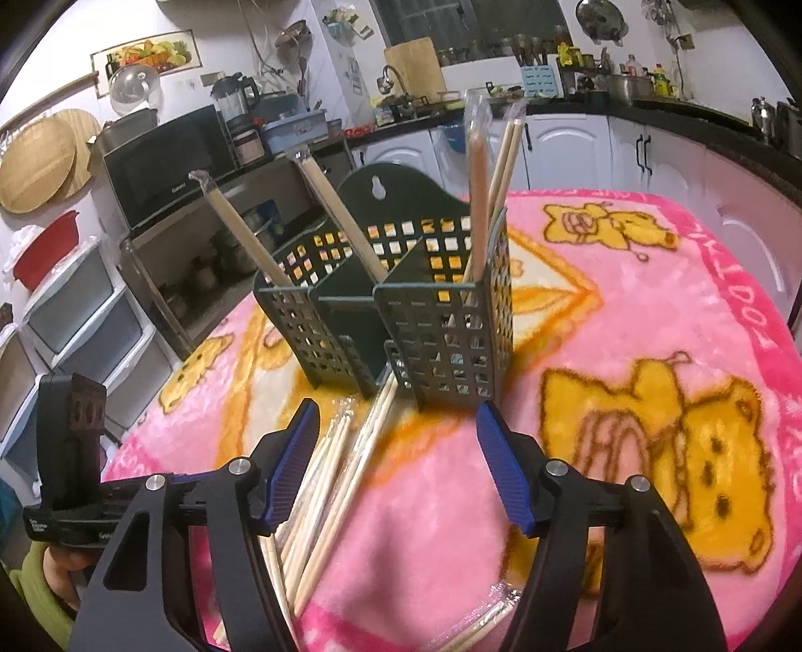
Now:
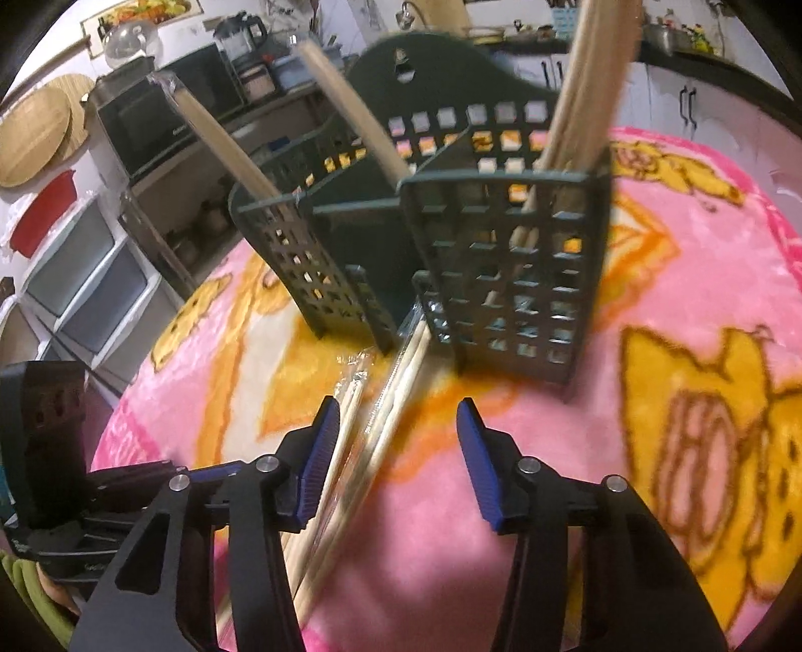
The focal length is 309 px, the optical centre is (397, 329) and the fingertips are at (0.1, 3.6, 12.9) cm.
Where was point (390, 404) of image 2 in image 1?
[370, 432]
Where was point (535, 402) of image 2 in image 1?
[474, 426]
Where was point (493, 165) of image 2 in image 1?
[439, 262]
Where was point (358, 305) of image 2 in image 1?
[346, 363]
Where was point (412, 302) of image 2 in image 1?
[385, 360]
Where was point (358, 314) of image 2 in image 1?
[346, 370]
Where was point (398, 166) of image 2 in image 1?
[374, 263]
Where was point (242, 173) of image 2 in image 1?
[261, 262]
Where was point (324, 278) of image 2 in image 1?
[321, 343]
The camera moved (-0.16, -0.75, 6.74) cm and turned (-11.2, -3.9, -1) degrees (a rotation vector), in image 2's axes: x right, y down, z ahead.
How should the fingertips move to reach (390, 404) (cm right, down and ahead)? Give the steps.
In image 1: (370, 432)
Lens distortion: too large to triangulate
Depth by eye ≈ 14.0 cm
Right of the camera = (x - centre x) * depth / focal length = (390 - 397) * 14.0 / 309 = -0.3 cm
Down from the camera = (y - centre y) * depth / focal length = (404 - 329) * 14.0 / 309 = 3.4 cm
Offset = (right, down, depth) - fingertips = (-0.3, 3.4, 14.0) - (0.1, 3.6, 12.9) = (-0.4, -0.2, 1.1) cm
Would closing now pinch that exact spot? maybe
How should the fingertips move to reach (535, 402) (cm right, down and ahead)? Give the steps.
In image 1: (474, 426)
Lens distortion: too large to triangulate
Depth by eye ≈ 13.6 cm
Right of the camera ≈ 6.7 cm
Down from the camera ≈ 3.5 cm
Offset = (right, down, depth) - fingertips = (6.7, 3.5, 13.6) - (0.1, 3.6, 12.9) = (6.6, -0.1, 0.7) cm
Would closing now pinch that exact spot? no
